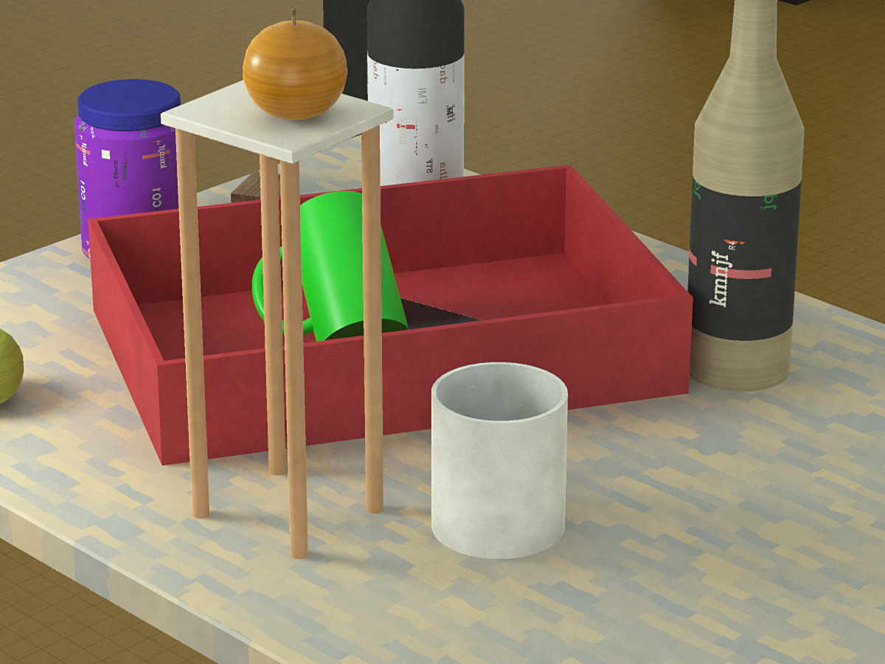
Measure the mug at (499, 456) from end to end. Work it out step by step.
Actual size ~ 12.9 cm
Endpoints: (499, 362), (499, 558)
Size in pixels = 558 - 362 = 196 px
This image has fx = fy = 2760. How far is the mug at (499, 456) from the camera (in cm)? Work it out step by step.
Distance from the camera = focal length * actual size / size in pixels = 2760 * 12.9 / 196 = 181.7 cm
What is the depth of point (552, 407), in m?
1.774
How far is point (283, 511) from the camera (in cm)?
180.5
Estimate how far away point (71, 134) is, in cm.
443.1
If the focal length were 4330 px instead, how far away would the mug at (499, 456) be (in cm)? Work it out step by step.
Distance from the camera = focal length * actual size / size in pixels = 4330 * 12.9 / 196 = 285.0 cm
